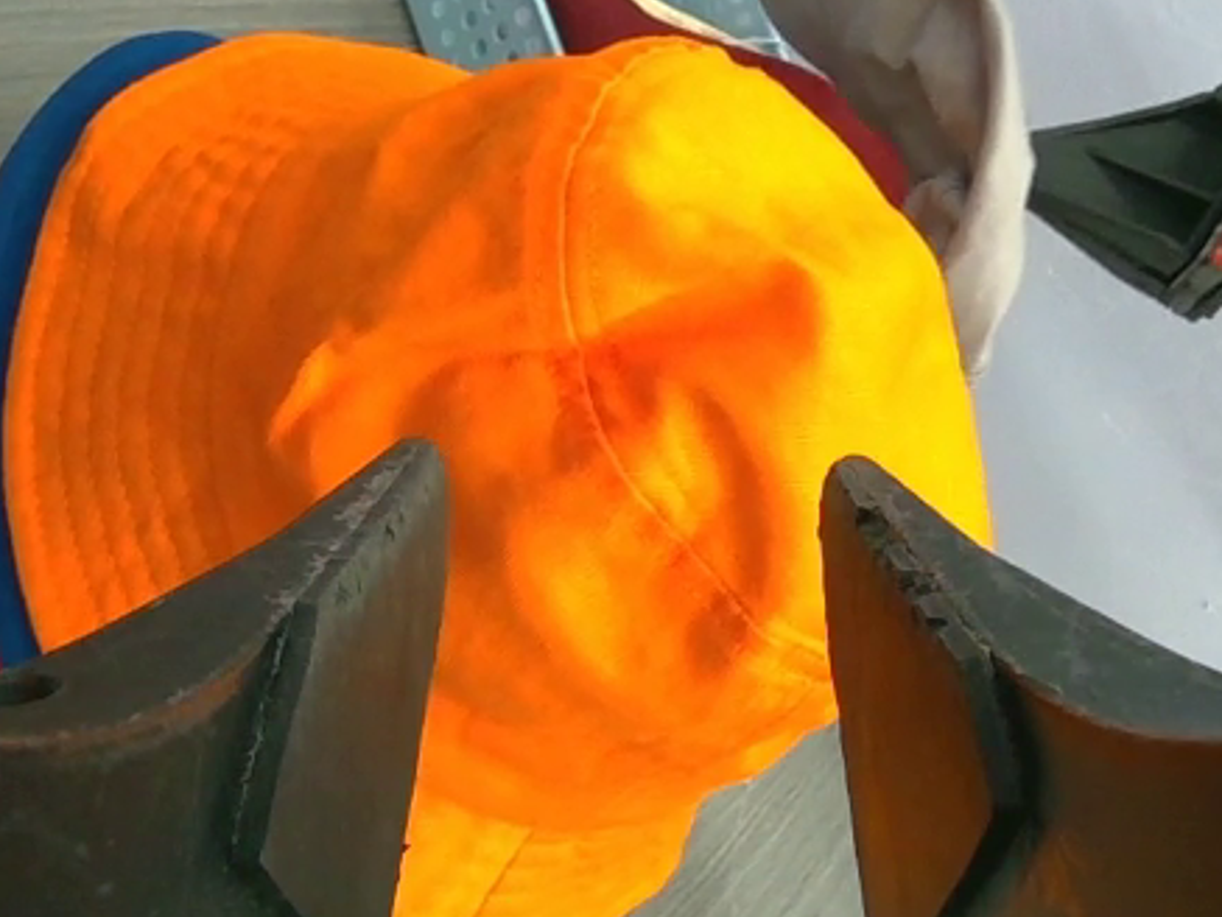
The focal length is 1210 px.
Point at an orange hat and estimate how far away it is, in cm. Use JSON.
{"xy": [560, 264], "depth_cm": 21.0}
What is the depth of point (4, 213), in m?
0.268
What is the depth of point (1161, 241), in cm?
41.2
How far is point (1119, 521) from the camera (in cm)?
78.4
